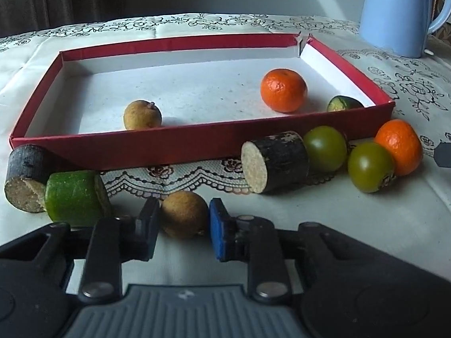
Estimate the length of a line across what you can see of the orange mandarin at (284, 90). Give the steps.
True size ≈ 4.4 cm
Edge pixels: (260, 85), (307, 96)
Apparent size = √((307 − 260)² + (96 − 85)²) = 48 px
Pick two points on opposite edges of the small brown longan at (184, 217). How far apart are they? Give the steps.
True size ≈ 2.6 cm
Edge pixels: (184, 190), (184, 239)
Apparent size = 239 − 190 = 49 px
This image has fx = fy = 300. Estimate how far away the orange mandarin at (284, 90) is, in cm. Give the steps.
Depth = focal length × true size / apparent size = 300 × 4.4 / 48 = 27.5 cm
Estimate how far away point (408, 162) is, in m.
0.171
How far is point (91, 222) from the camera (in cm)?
15.4
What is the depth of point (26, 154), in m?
0.169
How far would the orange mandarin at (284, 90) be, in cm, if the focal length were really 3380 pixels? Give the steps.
Depth = focal length × true size / apparent size = 3380 × 4.4 / 48 = 309.8 cm
